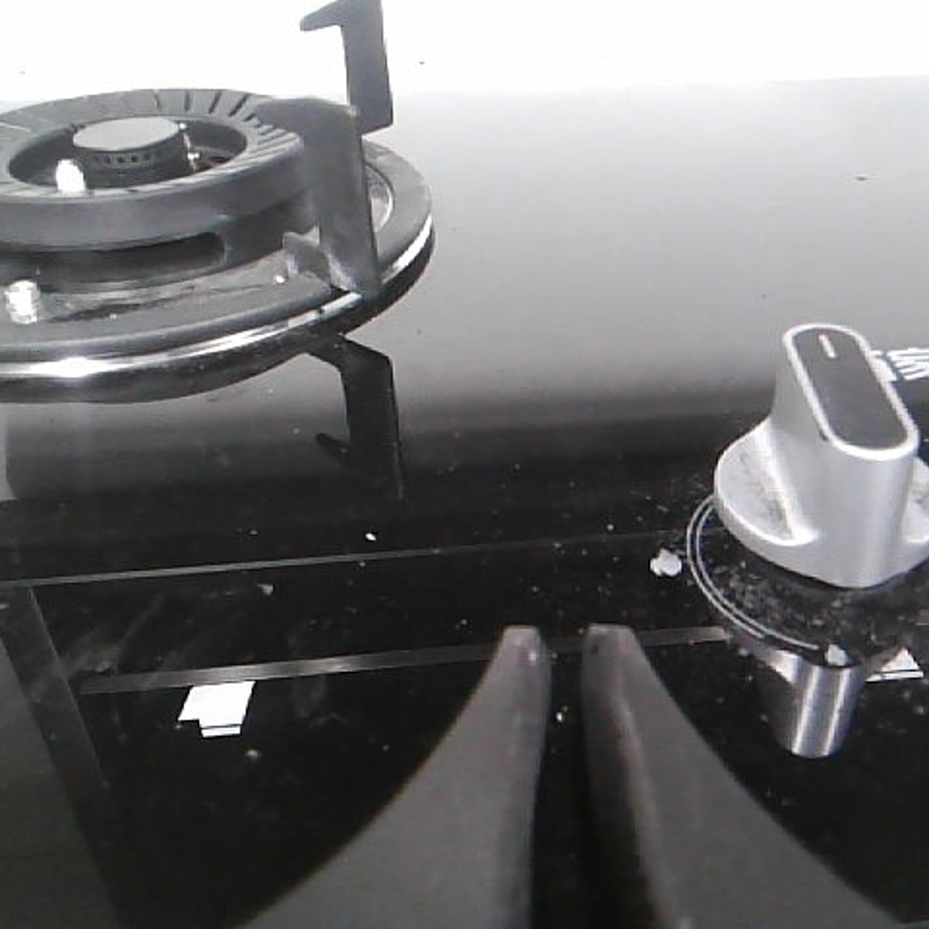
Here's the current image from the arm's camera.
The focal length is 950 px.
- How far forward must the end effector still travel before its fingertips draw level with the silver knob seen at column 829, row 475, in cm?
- About 5.4 centimetres.
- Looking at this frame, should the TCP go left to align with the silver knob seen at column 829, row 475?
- No.
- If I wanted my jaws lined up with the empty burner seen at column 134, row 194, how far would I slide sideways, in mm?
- 127 millimetres to the left.
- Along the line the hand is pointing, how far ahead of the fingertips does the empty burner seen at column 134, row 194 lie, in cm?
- About 19.8 centimetres.
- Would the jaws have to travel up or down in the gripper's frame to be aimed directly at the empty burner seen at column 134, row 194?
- Up.
